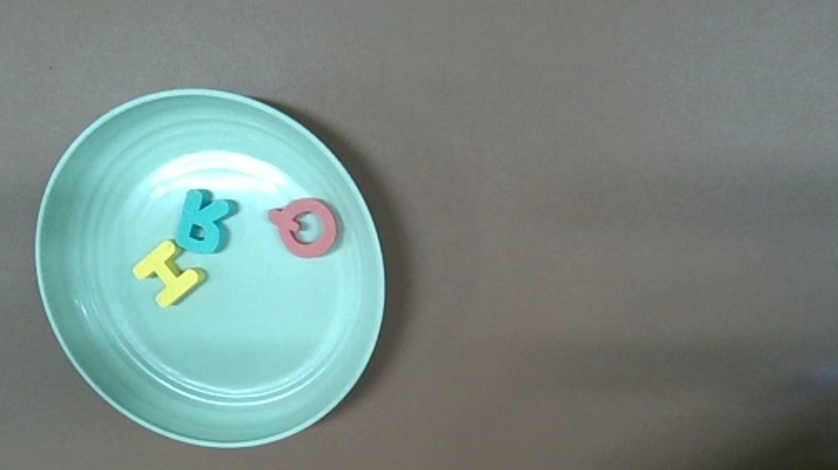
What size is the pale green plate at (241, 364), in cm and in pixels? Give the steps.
True size ≈ 19.7 cm
Opposite edges: (210, 92), (210, 445)
Size in the image = 445 − 92 = 353 px
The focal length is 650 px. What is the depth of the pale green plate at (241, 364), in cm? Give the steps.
Distance from the camera = focal length × true size ÷ size in the image = 650 × 19.7 ÷ 353 = 36.3 cm
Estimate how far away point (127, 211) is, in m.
0.367
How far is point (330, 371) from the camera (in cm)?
36.8
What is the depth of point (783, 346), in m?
0.353
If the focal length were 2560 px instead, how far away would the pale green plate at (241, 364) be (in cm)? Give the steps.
Distance from the camera = focal length × true size ÷ size in the image = 2560 × 19.7 ÷ 353 = 142.9 cm
